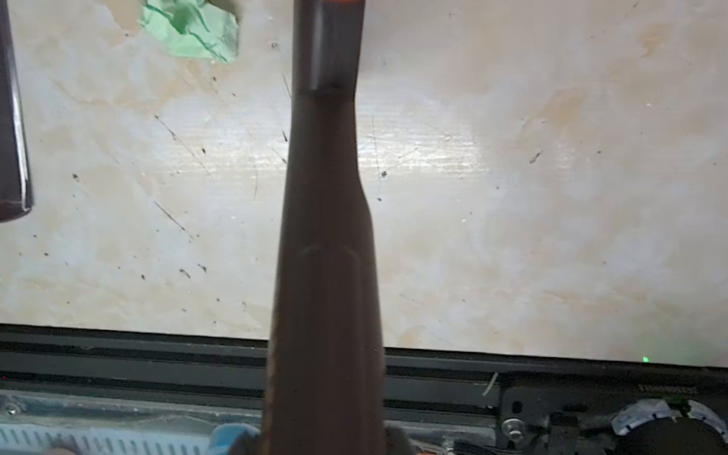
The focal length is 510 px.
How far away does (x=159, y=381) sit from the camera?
38.7 centimetres

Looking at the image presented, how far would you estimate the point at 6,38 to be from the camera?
25.9 centimetres

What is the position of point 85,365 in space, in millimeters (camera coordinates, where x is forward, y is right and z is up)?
(384, -214, -97)

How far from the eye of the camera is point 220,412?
1.290 ft

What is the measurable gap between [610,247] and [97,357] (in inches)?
14.07

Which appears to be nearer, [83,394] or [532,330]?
[532,330]

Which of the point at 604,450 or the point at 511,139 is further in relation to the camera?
the point at 604,450

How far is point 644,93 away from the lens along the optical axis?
0.849 ft

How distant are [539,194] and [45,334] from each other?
357 mm

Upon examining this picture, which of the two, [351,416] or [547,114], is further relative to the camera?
[547,114]

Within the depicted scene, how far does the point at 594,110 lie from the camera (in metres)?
0.264

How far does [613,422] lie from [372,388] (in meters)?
0.318

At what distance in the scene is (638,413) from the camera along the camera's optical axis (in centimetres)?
35.1

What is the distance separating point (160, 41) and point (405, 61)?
13.1 centimetres

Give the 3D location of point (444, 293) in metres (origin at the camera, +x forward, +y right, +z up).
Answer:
(0.329, 0.048, -0.036)

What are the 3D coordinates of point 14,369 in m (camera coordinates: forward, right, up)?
(0.395, -0.279, -0.105)

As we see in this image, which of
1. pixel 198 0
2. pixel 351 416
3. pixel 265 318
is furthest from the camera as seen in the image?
pixel 265 318

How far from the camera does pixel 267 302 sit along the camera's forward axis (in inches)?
13.49

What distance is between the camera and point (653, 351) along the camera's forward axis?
34.1 centimetres

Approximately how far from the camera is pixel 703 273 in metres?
0.310

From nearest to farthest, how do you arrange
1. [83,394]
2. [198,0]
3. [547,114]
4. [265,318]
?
[198,0] < [547,114] < [265,318] < [83,394]

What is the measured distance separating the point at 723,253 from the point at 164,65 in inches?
12.67

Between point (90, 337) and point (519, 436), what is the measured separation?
0.311 m
